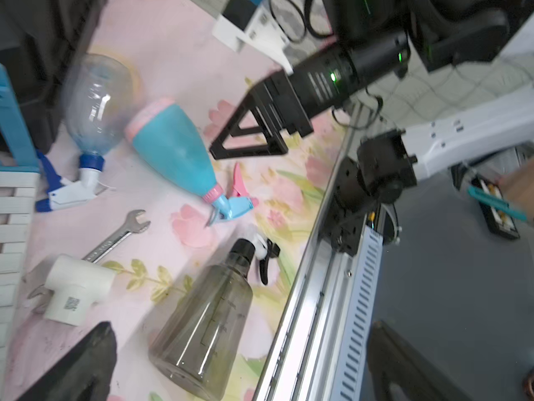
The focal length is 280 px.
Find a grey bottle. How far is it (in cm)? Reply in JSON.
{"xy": [192, 351], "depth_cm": 27.3}
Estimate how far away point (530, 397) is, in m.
0.465
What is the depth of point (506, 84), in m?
0.576
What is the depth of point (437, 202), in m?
0.626
